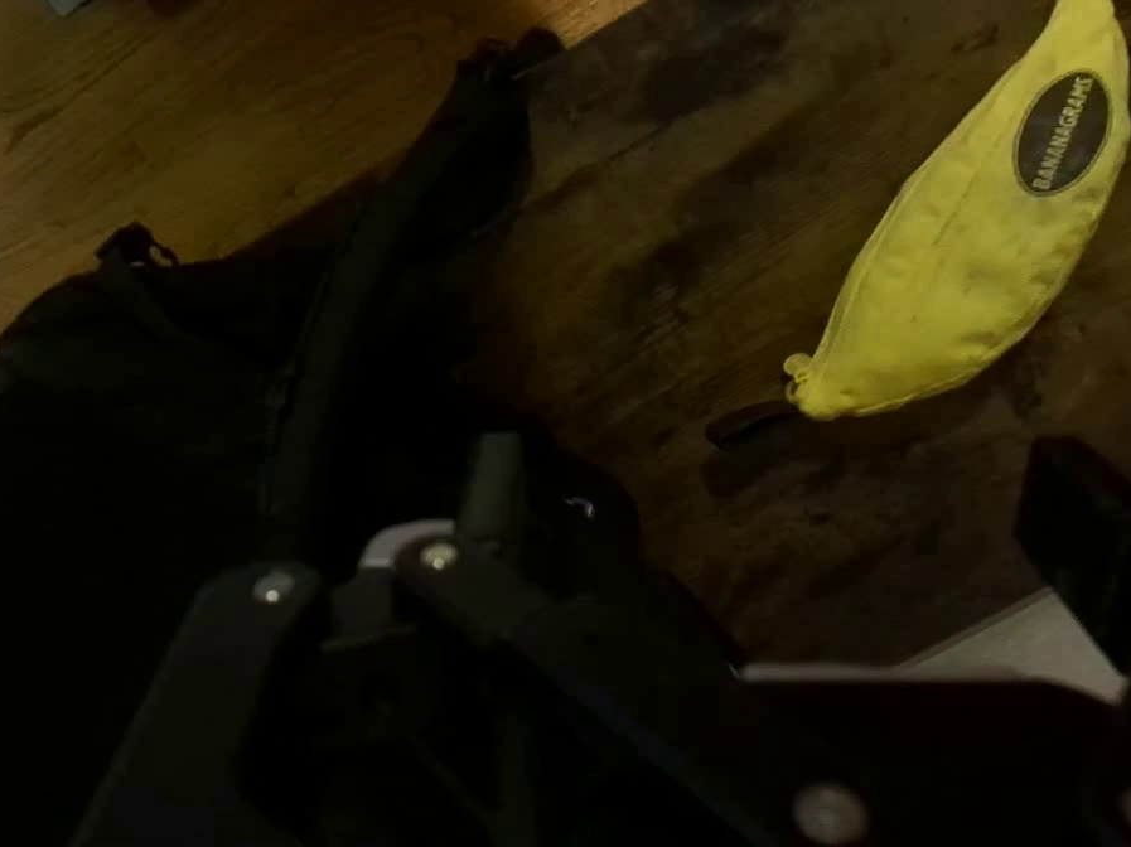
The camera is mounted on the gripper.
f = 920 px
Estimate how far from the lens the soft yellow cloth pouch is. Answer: Roughly 0.384m.
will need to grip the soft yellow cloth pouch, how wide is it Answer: Close to 0.076m.
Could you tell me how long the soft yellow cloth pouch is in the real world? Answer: Probably 0.185m.
